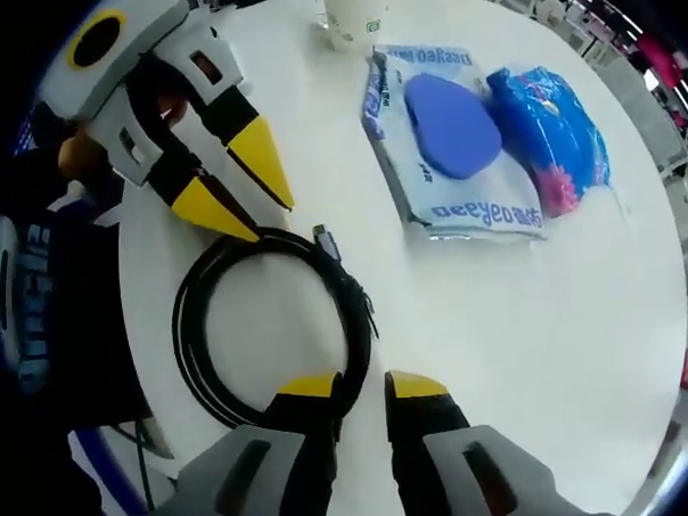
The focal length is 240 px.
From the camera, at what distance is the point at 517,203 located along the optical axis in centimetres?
13.6

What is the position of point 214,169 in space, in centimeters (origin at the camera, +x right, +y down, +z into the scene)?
(-10.4, -7.1, 16.4)

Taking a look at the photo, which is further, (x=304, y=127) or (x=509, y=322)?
(x=304, y=127)

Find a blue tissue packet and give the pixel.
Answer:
(548, 114)

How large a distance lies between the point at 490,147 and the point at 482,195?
4.8 centimetres

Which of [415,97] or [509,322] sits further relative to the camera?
[415,97]

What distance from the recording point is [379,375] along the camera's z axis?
0.438 feet

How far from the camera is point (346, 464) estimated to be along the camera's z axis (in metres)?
0.121

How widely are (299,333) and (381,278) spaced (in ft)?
0.196

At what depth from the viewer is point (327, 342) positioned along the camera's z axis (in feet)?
0.454

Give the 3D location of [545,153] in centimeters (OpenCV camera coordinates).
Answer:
(14.1, -7.7, 11.6)

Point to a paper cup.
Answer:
(353, 10)

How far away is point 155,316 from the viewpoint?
0.143 m

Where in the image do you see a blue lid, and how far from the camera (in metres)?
(453, 158), 0.145 metres

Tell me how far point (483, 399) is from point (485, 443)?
110mm

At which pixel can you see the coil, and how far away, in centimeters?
(191, 328), 13.7 centimeters

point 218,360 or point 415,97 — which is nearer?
point 218,360

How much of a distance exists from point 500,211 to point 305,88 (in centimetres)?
19.0

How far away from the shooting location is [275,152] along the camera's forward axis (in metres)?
0.100

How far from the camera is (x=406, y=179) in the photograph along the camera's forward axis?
142 millimetres

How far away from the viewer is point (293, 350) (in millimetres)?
138
